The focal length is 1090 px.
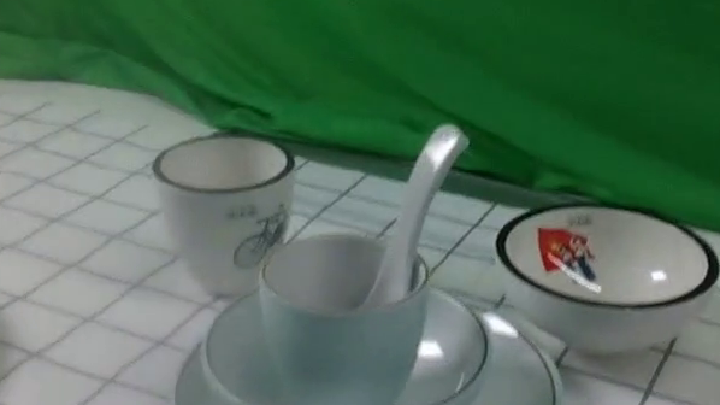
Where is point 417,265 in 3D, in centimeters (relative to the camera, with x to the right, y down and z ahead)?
(2.5, 2.8, 48.4)

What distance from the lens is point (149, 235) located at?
2.304 ft

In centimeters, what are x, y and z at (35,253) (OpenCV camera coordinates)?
(-19.7, 3.1, 68.2)

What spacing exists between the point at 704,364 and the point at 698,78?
205 millimetres

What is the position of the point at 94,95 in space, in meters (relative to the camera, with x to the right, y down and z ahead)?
(-0.223, -0.090, 0.934)

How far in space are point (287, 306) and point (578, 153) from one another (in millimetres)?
347

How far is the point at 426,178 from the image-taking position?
19.20 inches

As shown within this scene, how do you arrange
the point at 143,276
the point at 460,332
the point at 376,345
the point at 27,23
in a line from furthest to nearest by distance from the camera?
1. the point at 27,23
2. the point at 143,276
3. the point at 460,332
4. the point at 376,345

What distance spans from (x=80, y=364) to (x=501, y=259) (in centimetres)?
22.4

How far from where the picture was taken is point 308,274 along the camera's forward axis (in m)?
0.49

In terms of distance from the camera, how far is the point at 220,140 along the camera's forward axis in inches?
25.64

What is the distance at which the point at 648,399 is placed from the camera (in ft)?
1.78

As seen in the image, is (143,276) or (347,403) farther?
(143,276)

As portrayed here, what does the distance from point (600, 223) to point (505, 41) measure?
0.18 meters

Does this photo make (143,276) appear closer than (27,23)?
Yes

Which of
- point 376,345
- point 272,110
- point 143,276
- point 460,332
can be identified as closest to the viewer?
point 376,345

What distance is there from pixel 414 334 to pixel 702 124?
12.73 inches

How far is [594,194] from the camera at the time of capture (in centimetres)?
74.2

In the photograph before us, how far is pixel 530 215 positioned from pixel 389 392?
0.18 metres

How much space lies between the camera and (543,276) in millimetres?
607

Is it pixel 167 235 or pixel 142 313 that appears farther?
pixel 167 235

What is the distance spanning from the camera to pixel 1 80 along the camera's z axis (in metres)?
0.96

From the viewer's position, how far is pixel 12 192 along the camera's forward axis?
76.2 centimetres
